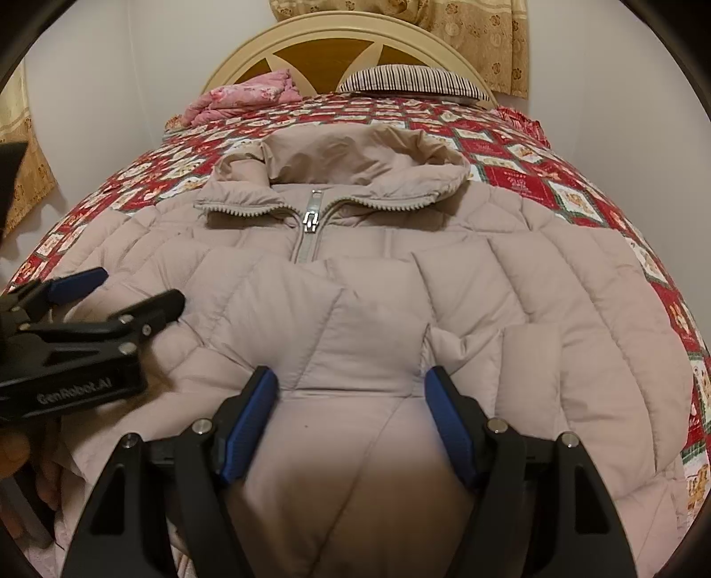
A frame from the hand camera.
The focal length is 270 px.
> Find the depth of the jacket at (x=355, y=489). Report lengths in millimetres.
73 millimetres.
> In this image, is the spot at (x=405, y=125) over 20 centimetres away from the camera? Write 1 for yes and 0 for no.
1
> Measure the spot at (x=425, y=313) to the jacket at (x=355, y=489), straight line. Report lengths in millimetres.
82 millimetres.
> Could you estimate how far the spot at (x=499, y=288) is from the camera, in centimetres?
12.2 centimetres.
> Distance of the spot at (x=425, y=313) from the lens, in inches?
4.9 inches.
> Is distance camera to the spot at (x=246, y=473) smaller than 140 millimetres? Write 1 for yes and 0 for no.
1
